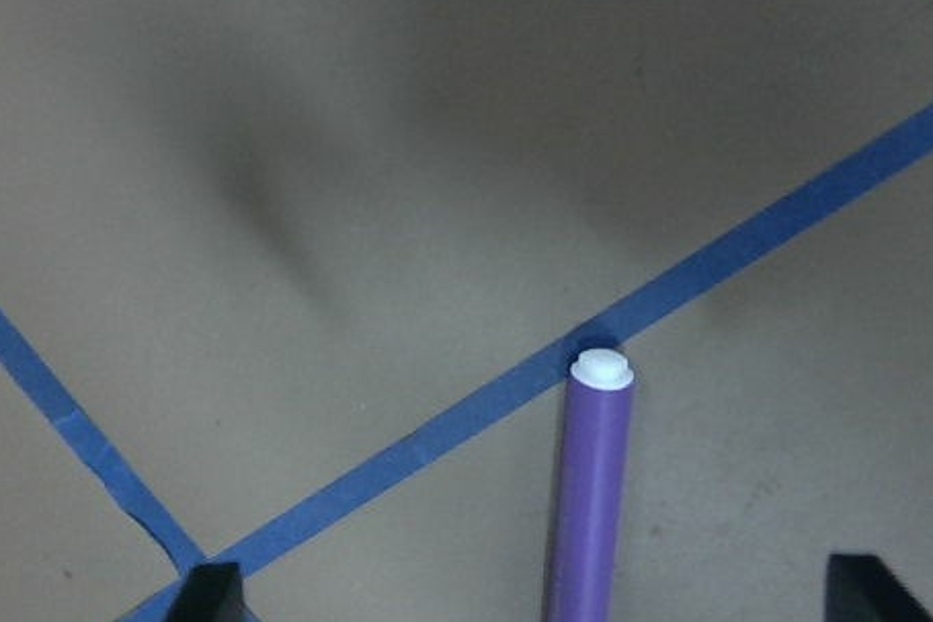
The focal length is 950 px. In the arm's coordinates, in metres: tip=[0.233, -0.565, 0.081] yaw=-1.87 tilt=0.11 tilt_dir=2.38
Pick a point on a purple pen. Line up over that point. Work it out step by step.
Purple pen: pixel (601, 382)
Where the gripper would land: (521, 395)
Gap right in the image ≈ 0.019 m
Gap up in the image ≈ 0.008 m
Image right, in the arm's axes = (cos(yaw), sin(yaw)) = (cos(-1.87), sin(-1.87)) = (-0.295, -0.956)
Image up, in the arm's axes = (-sin(yaw), cos(yaw)) = (0.956, -0.295)
Move = gap right * image right + gap up * image up = 0.019 * (-0.295, -0.956) + 0.008 * (0.956, -0.295) = (0.002, -0.021) m
Target = tip + move = (0.233, -0.565) + (0.002, -0.021) = (0.235, -0.586) m
Distance to move = sqrt(0.002^2 + (-0.021)^2) = 0.021 m
Lined up before moving (within 0.02 m)? 0.021 >= 0.02, so no
